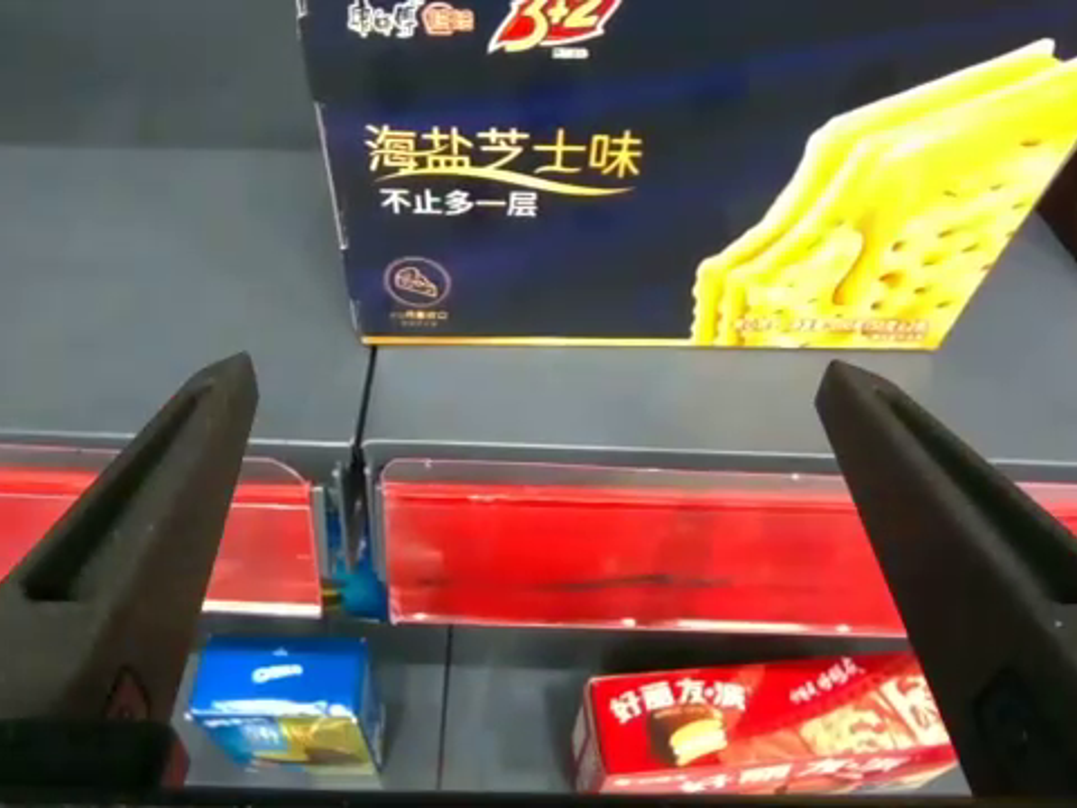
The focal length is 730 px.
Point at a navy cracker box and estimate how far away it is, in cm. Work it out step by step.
Position in the image: (640, 171)
Edges: (330, 173), (1053, 173)
Span in pixels = 1053 - 330 = 723 px
Actual span ~ 16.1 cm
Distance = focal length * actual span / span in pixels = 730 * 16.1 / 723 = 16.3 cm
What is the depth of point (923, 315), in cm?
19.4
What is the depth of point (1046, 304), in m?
0.217
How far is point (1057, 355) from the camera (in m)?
0.205
